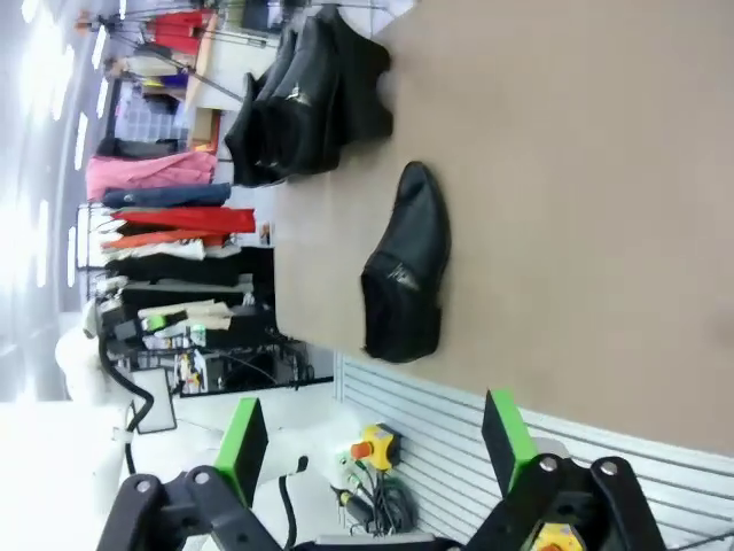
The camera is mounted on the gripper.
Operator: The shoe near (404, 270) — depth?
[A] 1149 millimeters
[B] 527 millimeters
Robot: [B]
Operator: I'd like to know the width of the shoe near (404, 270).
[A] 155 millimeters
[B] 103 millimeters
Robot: [B]
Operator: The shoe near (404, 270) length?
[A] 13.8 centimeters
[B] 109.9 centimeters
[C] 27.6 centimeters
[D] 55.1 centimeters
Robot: [C]
